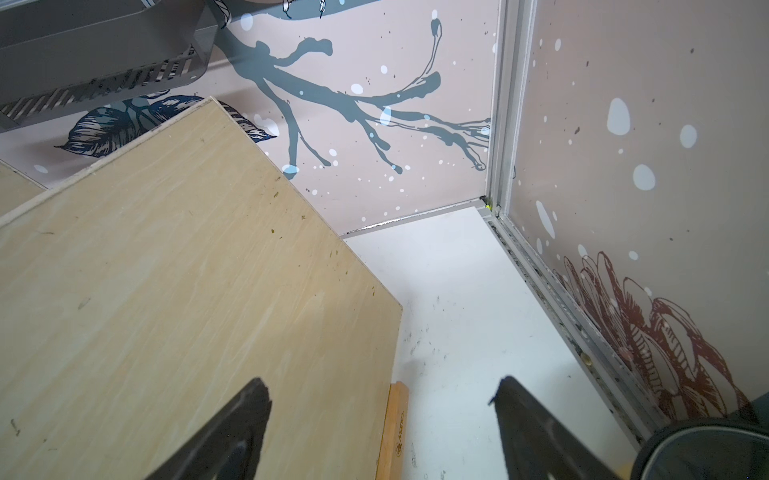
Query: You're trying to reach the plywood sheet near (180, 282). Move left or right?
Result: left
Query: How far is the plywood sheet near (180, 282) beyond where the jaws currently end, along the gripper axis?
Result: approx. 2.9 inches
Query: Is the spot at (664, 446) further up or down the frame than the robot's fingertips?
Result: down
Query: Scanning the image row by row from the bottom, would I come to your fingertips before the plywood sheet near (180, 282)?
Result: yes
